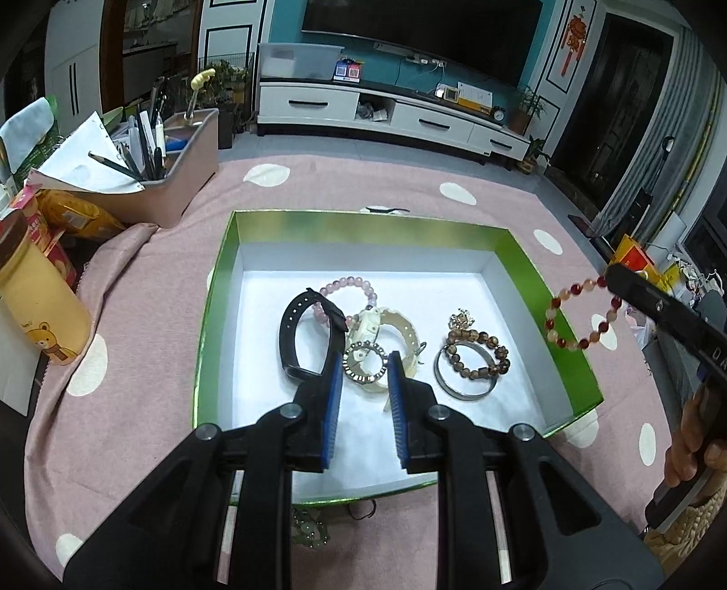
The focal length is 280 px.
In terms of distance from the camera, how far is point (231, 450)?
0.065 m

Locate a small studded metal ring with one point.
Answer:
[363,366]

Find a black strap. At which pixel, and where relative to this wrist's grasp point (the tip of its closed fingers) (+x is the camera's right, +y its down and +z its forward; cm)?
(302, 338), offset (-5.0, 0.8, 9.5)

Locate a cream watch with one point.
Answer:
(384, 327)

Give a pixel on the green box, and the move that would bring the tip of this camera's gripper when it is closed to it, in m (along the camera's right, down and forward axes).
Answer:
[522,259], offset (0.164, -0.064, 0.123)

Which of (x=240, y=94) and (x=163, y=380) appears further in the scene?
(x=240, y=94)

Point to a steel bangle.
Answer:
[463,386]

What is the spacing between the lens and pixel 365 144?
1673 millimetres

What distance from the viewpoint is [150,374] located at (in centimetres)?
17.1

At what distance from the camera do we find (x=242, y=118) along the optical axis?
146.8cm

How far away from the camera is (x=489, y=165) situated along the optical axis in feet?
6.511

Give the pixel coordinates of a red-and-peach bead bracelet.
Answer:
[584, 313]

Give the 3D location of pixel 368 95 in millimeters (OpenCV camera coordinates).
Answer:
(34, -1254, 1504)

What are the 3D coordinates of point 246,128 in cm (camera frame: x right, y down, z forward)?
(-77.0, -105.5, 151.1)

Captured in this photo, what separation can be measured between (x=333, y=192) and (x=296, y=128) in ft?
4.972

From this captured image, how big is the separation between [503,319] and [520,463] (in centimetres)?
25.6

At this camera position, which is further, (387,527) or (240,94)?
(240,94)

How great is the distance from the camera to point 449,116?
1.576m

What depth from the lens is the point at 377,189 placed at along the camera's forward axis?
16.18 inches

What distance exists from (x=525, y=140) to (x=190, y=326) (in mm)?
2498

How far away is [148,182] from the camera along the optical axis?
225 mm

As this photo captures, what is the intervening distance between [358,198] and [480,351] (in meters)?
0.263

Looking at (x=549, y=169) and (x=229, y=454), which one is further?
(x=549, y=169)
